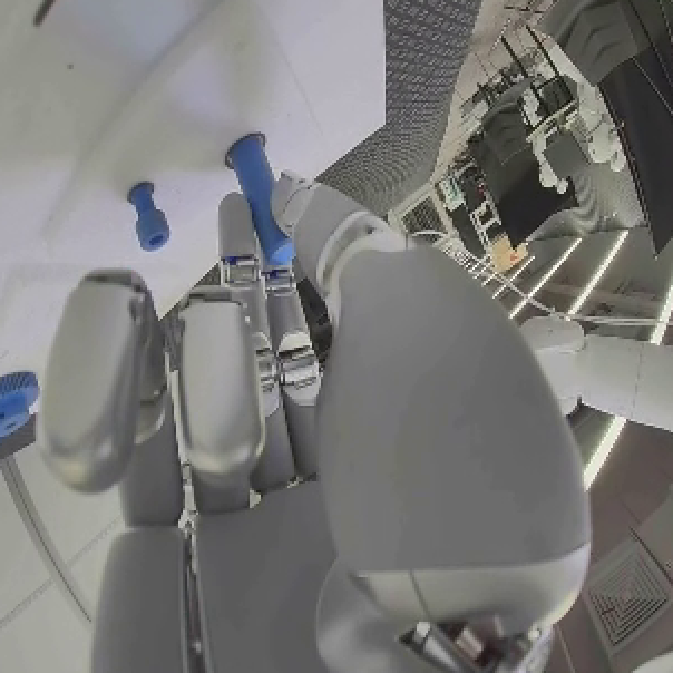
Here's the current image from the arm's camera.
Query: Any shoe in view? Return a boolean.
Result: false
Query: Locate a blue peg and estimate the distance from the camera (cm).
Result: column 257, row 197, 12.0 cm
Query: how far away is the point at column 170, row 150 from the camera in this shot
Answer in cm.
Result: 9.7 cm
